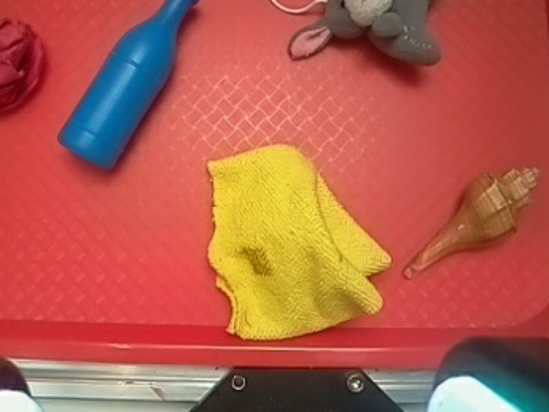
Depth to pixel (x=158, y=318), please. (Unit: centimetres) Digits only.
27.7

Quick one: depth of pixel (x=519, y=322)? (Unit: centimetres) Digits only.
29.0

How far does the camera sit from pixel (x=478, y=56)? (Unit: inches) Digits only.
12.0

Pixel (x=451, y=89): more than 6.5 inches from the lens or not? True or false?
True

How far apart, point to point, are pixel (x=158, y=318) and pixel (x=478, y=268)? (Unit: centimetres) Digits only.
17.4

